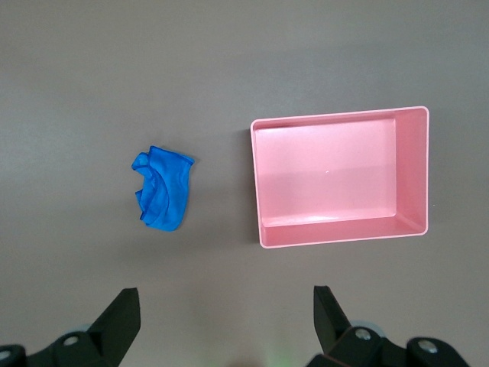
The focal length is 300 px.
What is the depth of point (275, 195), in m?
0.644
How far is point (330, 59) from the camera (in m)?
0.600
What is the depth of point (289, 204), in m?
0.647
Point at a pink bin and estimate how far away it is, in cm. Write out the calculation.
Location: (340, 176)
Endpoints: (255, 184), (427, 170)
Span in pixels = sqrt((427 - 255)^2 + (184 - 170)^2) = 173 px
Actual span ≈ 33.1 cm
Distance = focal length * actual span / span in pixels = 300 * 33.1 / 173 = 57.4 cm
